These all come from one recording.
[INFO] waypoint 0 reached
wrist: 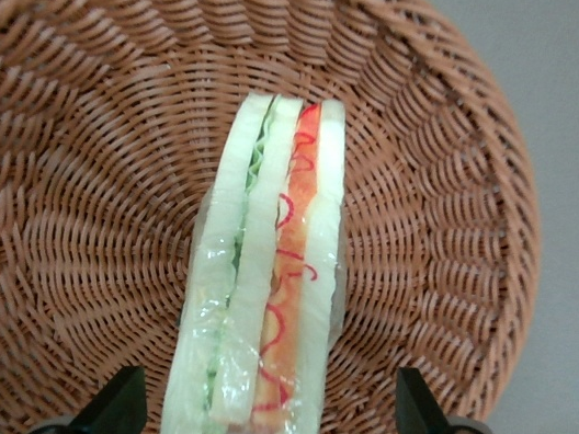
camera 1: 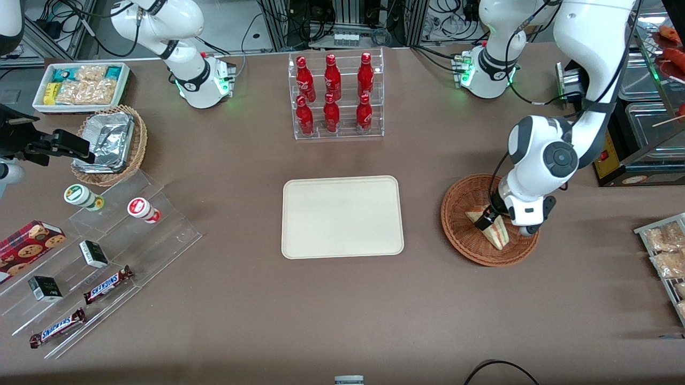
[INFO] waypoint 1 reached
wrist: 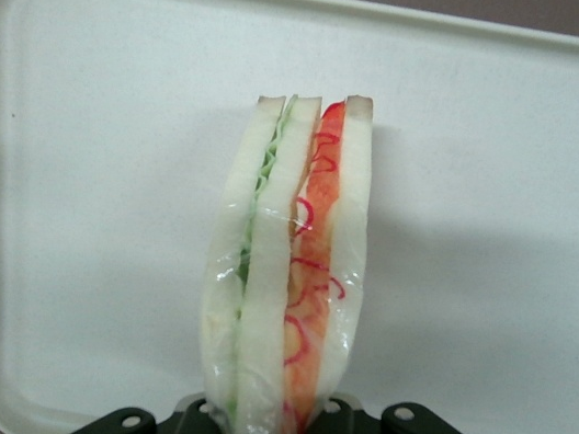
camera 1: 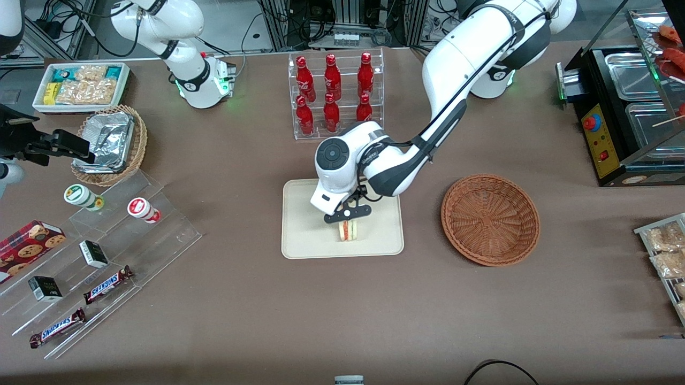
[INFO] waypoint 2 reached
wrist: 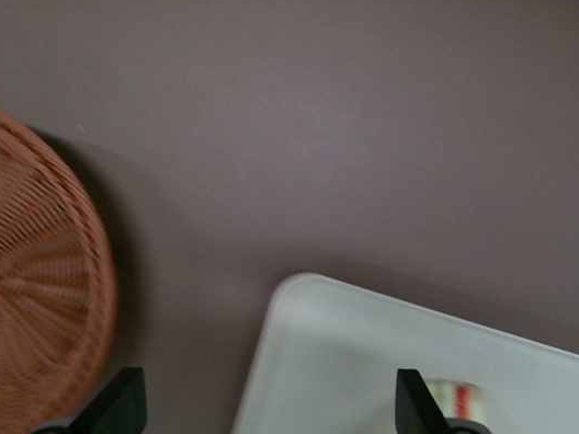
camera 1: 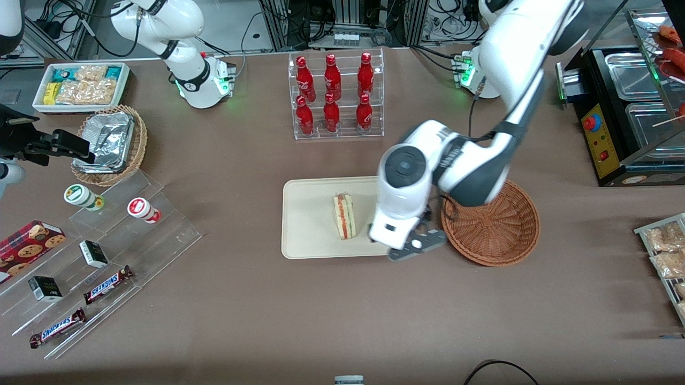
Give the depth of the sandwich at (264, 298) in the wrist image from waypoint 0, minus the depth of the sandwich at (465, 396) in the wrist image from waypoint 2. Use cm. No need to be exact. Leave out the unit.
-21
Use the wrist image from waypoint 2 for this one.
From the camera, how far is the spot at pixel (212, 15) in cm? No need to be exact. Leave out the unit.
37
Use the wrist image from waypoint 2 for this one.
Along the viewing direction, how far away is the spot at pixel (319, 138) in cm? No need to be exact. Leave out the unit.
37
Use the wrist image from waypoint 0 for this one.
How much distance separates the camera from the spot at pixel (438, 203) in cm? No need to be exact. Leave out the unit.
22
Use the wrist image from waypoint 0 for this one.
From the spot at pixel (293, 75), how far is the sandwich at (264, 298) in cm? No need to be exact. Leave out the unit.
12
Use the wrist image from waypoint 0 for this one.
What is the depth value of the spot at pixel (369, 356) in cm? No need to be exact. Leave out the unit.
24
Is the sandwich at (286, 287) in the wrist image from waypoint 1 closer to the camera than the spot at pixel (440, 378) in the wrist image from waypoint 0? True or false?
True.
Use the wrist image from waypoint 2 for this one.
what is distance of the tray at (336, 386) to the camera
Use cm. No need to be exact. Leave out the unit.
37
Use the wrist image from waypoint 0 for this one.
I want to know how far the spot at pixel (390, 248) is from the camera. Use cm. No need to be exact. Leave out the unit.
22
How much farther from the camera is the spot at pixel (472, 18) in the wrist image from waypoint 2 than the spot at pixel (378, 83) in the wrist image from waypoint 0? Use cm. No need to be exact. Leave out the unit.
14
